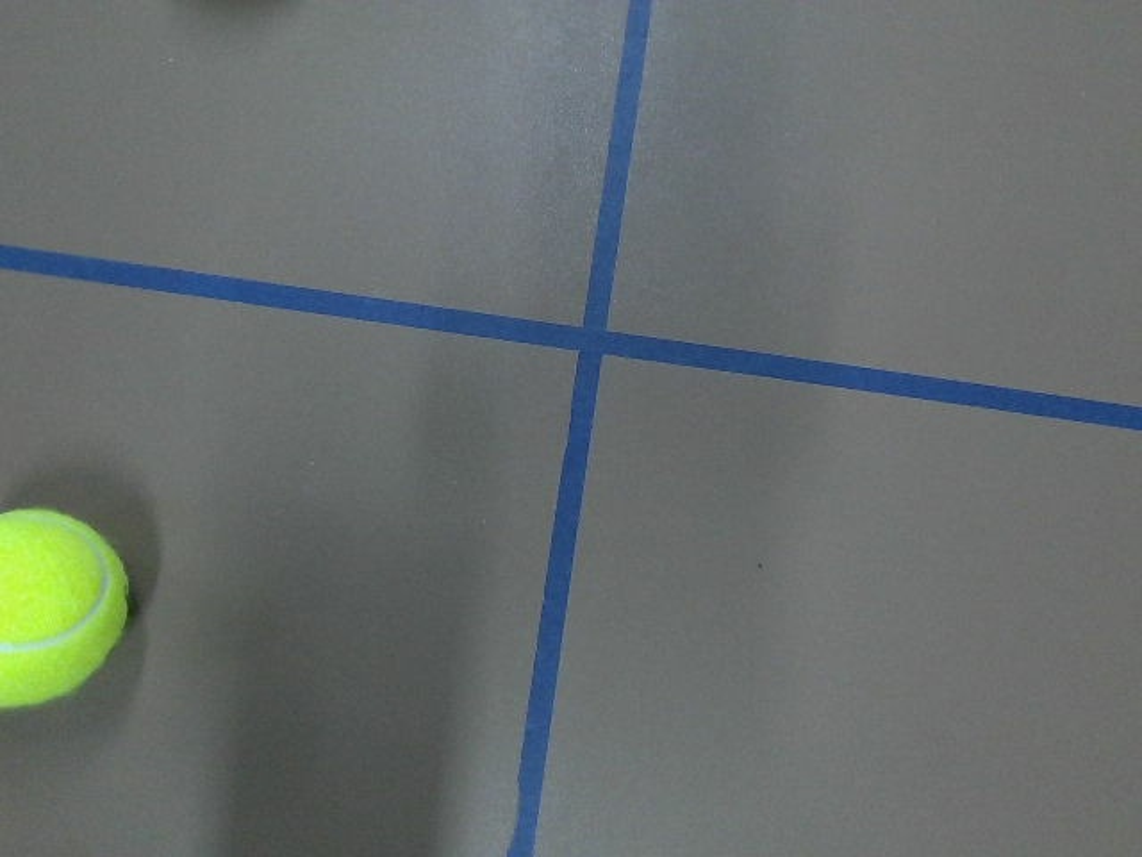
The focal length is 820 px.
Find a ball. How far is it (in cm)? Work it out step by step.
Position in the image: (61, 575)
Edges: (64, 515), (64, 693)
Size in the image = 693 - 515 = 178 px
True size ≈ 6.3 cm
Distance from the camera = focal length · true size / size in the image = 820 · 6.3 / 178 = 29.0 cm
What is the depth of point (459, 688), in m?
0.33
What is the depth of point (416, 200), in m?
0.35
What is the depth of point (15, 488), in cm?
33.6
